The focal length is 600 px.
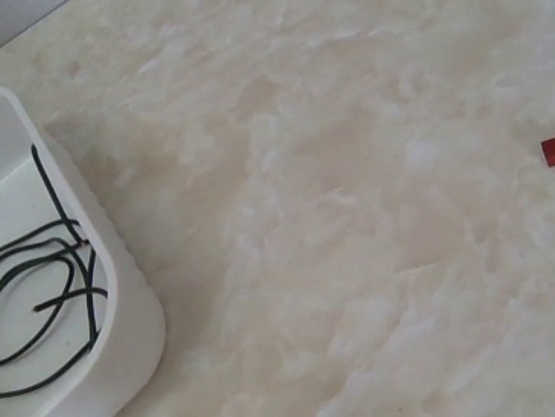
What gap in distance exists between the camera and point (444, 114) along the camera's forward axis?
0.337m

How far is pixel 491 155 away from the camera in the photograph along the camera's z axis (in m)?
0.314

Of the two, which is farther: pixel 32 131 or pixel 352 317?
pixel 32 131

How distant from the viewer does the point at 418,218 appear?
1.034ft

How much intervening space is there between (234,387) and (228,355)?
0.018m

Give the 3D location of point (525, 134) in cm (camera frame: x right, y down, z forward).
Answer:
(13.2, -3.9, 31.1)

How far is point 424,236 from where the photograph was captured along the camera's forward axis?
1.015 feet

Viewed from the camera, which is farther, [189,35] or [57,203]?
[189,35]

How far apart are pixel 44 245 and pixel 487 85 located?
30.1 cm

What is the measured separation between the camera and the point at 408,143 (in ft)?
1.109

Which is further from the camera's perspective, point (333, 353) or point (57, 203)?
point (57, 203)

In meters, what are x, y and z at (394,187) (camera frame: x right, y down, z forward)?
(0.065, -0.011, 0.329)

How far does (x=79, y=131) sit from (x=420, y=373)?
310 millimetres

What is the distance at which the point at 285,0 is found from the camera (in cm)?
43.1

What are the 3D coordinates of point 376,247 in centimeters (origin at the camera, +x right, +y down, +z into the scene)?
(5.3, 2.1, 31.8)

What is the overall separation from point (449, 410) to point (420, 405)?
1.4 cm

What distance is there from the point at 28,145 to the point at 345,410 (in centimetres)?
30.1

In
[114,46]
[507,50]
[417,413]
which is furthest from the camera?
[114,46]

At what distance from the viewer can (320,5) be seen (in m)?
0.415

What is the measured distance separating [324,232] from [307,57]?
0.424 ft

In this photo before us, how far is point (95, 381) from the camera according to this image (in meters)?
0.287

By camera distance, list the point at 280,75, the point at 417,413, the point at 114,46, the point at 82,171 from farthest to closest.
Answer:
the point at 114,46 → the point at 82,171 → the point at 280,75 → the point at 417,413

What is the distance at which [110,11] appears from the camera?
50.9cm
